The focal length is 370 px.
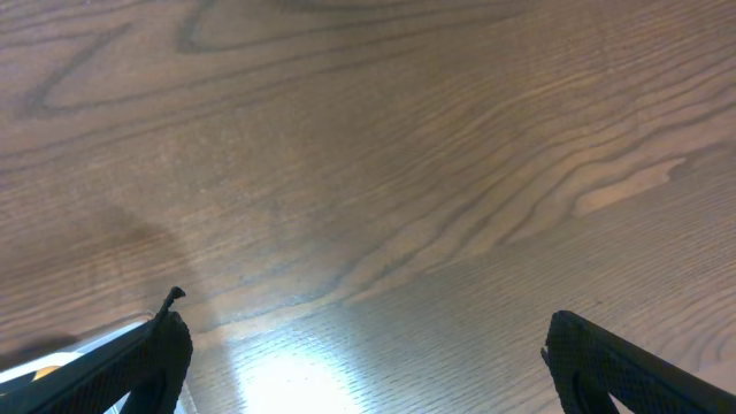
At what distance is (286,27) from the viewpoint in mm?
324

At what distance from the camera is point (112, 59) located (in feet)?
1.03

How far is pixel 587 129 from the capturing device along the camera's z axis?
0.34 metres

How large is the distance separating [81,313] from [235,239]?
0.472ft

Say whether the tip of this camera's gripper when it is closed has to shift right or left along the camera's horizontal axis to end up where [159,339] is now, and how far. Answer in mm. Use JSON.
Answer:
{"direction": "left", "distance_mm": 46}

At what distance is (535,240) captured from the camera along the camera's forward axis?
341 mm

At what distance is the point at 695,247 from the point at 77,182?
563mm

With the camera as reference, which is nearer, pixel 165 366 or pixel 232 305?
pixel 165 366

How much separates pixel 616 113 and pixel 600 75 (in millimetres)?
39

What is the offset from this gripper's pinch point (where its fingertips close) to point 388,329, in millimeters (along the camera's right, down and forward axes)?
(21, 76, 237)

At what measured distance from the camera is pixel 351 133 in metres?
0.33

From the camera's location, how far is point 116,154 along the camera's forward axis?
1.036ft

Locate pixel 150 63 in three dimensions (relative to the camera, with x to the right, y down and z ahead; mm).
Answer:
(-184, -121, 317)

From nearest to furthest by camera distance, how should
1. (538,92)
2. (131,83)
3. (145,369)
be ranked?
(145,369), (131,83), (538,92)

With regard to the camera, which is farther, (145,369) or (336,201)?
(336,201)

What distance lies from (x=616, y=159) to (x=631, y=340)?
172 mm

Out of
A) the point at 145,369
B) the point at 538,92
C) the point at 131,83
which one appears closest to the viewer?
the point at 145,369

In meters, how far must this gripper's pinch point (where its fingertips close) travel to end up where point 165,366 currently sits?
0.05

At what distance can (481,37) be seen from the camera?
1.104ft

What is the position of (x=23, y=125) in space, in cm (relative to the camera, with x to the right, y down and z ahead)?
(-28.6, -6.7, 31.0)

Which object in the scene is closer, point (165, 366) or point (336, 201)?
point (165, 366)

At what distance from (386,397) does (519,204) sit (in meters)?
0.21

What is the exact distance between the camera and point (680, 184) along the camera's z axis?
35.0cm

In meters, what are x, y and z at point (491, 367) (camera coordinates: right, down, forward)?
(0.116, 0.148, 0.338)

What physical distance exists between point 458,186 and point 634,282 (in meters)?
0.19

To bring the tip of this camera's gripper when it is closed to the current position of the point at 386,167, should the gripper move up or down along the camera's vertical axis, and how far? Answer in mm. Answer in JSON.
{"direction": "up", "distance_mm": 69}

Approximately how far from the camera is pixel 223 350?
323 millimetres
